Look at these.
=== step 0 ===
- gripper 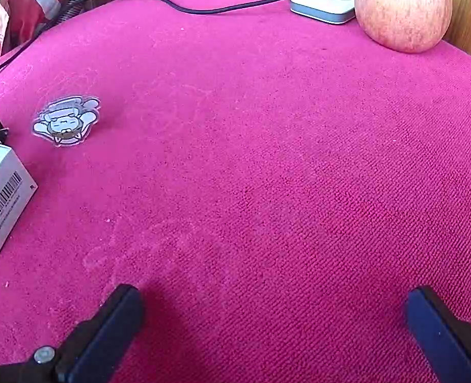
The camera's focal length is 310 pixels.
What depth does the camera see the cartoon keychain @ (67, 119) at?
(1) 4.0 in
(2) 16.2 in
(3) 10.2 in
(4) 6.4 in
4
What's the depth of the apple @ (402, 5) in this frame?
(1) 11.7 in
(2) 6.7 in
2
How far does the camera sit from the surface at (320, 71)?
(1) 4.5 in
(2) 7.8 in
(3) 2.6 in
2
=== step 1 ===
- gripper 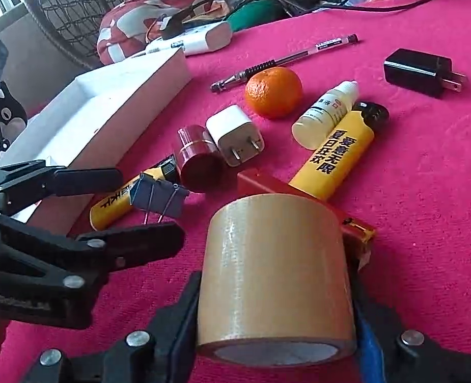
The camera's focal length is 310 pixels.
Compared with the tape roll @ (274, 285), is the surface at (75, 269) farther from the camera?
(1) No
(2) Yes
2
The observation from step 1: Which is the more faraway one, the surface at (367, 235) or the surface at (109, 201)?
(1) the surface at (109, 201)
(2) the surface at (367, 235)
1
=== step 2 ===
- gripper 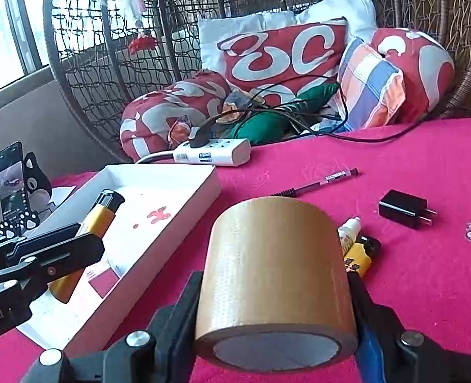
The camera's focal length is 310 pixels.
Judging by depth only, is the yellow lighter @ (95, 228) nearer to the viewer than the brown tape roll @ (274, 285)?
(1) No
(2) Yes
1
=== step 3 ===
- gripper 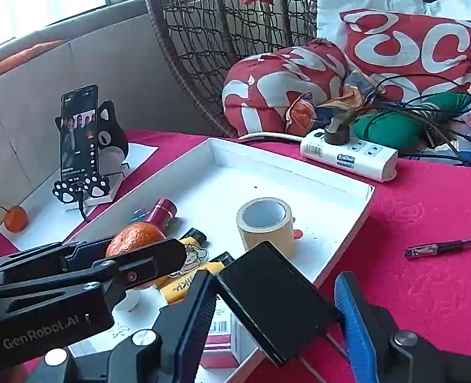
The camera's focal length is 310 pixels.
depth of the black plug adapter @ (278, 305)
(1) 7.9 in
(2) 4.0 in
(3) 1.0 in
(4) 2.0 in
2
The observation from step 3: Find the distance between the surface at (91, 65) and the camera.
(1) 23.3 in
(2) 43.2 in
1
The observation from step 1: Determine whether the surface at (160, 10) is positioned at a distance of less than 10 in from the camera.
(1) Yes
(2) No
2
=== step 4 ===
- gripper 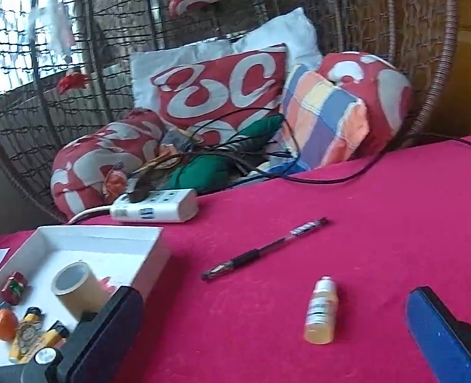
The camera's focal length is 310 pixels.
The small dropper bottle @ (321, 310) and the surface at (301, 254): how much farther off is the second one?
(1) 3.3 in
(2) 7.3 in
1
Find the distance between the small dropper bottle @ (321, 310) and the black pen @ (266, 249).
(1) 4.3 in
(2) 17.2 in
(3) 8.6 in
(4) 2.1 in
1
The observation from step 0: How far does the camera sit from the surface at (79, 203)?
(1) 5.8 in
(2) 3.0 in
1
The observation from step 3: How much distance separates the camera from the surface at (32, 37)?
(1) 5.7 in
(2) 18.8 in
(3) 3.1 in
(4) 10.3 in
2
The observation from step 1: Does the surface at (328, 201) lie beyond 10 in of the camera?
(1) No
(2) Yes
1
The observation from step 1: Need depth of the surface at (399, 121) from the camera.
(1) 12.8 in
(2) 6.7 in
2
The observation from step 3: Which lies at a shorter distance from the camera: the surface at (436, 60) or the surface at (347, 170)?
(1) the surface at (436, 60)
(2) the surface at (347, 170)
2
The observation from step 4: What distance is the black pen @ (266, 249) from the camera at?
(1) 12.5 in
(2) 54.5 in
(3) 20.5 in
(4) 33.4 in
1
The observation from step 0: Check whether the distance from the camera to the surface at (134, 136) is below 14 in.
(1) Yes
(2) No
1
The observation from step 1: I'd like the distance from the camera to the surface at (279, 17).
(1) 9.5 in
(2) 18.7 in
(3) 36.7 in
2
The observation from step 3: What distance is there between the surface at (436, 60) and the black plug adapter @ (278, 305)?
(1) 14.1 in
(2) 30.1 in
2
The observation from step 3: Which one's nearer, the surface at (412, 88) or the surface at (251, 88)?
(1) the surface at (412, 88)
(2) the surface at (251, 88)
2
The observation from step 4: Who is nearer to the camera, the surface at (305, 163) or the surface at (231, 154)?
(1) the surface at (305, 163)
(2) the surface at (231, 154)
1
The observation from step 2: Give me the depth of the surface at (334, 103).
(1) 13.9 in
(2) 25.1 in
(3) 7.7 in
2
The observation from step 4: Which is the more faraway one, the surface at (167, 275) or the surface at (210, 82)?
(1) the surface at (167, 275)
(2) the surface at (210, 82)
2
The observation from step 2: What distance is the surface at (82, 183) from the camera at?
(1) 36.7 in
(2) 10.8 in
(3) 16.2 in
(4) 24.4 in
4
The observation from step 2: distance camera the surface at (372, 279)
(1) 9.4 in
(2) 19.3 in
1
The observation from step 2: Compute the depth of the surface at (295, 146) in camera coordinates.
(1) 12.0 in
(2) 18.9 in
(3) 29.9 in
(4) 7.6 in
2
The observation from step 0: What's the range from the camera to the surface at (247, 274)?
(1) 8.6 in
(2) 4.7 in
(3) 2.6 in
2
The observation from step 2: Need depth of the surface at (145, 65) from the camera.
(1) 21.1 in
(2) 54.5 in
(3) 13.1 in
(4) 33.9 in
4
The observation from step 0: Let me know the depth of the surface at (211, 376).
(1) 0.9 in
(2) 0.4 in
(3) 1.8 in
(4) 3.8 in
4
